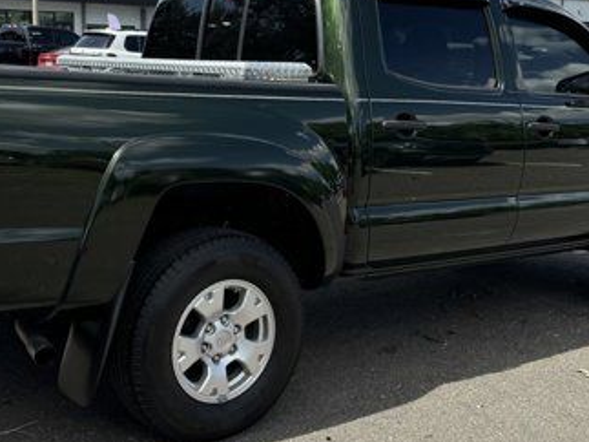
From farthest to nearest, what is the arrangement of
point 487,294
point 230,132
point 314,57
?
point 487,294, point 314,57, point 230,132

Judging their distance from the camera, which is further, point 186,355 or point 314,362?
point 314,362

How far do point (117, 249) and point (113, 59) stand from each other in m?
1.60

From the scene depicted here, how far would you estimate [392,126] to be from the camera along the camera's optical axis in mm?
3951

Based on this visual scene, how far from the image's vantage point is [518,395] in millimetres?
4298

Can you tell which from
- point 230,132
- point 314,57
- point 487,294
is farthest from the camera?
point 487,294

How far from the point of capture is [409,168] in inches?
160

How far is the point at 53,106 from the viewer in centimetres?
293

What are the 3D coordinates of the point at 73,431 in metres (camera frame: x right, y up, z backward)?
(-0.93, -0.89, -3.64)

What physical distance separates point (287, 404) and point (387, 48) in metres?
1.71

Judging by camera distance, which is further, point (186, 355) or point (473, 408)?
point (473, 408)

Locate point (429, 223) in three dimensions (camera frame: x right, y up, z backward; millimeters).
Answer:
(645, -12, -4219)

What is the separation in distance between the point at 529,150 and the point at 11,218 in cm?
275

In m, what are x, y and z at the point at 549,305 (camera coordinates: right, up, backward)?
(1.67, -0.55, -5.83)

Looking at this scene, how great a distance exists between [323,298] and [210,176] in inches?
102

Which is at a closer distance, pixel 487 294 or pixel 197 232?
pixel 197 232

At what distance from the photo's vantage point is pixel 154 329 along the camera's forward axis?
10.7 ft

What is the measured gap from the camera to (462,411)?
13.3ft

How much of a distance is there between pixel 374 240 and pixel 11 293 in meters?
1.70

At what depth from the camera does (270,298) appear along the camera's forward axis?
3.61m

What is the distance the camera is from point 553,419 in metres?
4.04

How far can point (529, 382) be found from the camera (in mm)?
4476

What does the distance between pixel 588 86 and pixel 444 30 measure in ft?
3.73
